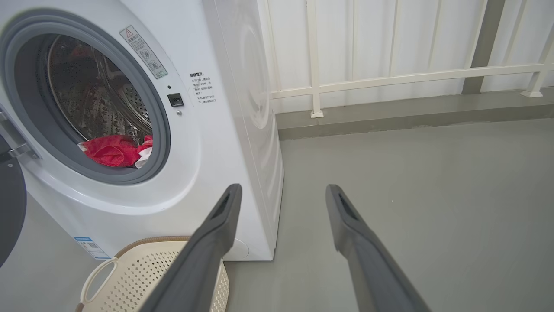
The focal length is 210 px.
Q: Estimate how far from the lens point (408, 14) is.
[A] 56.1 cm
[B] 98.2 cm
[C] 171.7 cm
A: B
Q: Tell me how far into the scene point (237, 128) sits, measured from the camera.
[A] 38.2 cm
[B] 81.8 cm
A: A
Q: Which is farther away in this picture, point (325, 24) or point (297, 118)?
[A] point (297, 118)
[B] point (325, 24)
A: A
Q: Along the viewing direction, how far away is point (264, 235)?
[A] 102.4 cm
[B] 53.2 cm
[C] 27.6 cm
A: B
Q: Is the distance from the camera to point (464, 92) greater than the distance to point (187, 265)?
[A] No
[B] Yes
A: B
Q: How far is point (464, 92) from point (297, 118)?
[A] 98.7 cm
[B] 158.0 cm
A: A
